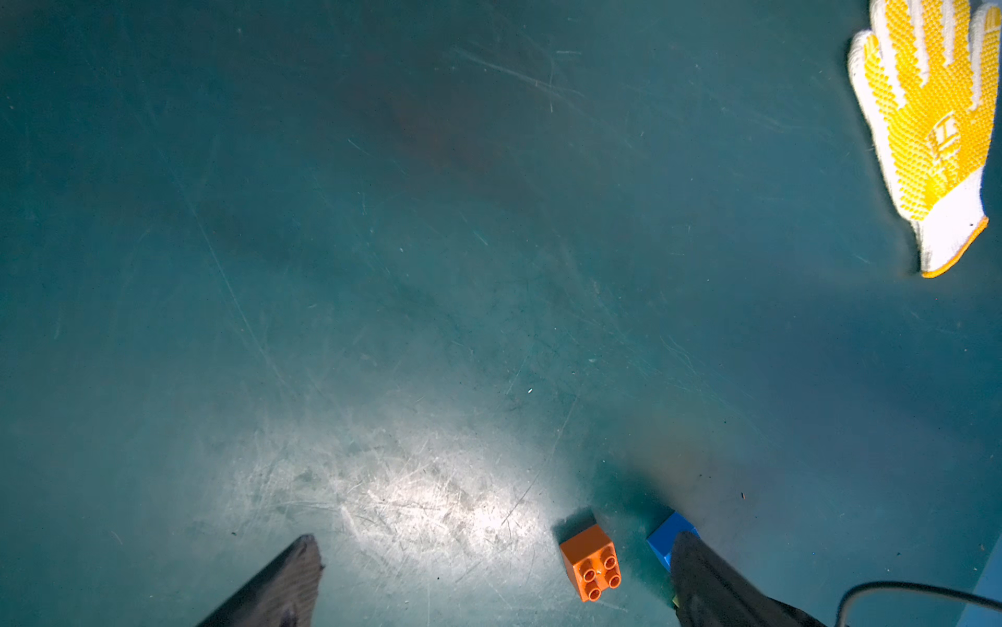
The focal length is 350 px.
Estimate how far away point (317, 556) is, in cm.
9.6
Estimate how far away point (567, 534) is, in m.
0.244
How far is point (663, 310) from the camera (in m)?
0.234
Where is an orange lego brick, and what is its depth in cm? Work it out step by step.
Location: (589, 558)
Endpoints: (576, 535), (606, 588)
Size in pixels = √((606 − 576)² + (588 − 535)²) = 61 px
True size ≈ 4.0 cm
Distance = focal length × true size ÷ size in pixels = 350 × 4.0 ÷ 61 = 23.0 cm
